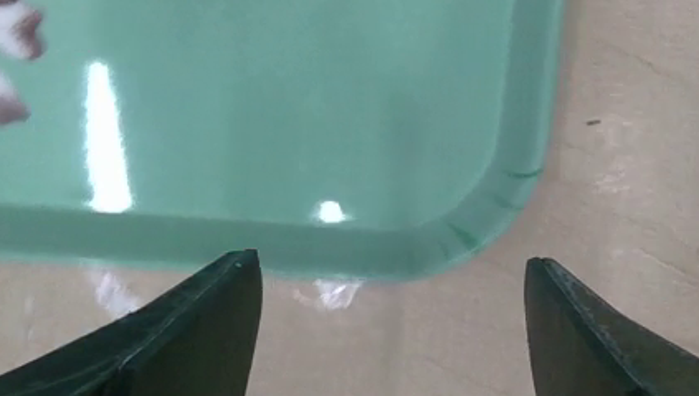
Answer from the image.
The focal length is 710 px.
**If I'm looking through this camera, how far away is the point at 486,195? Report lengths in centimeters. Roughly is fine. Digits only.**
22

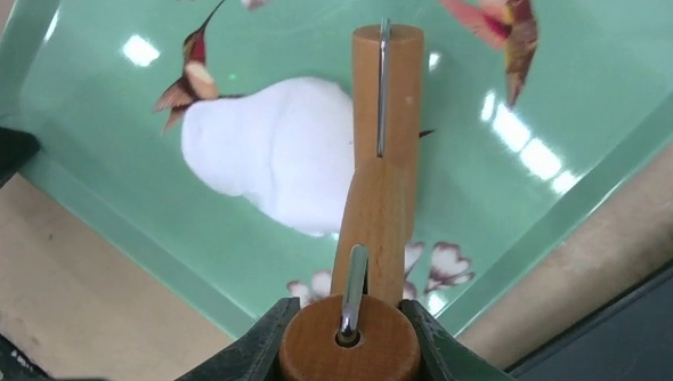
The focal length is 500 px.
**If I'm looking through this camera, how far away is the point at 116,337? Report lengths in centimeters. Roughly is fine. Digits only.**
36

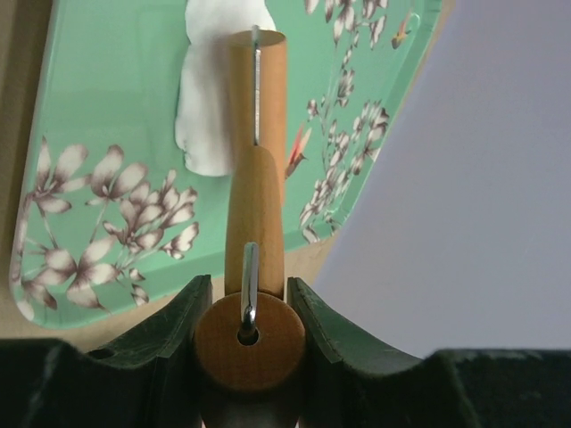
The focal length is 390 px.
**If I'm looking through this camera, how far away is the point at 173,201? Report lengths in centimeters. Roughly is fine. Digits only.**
23

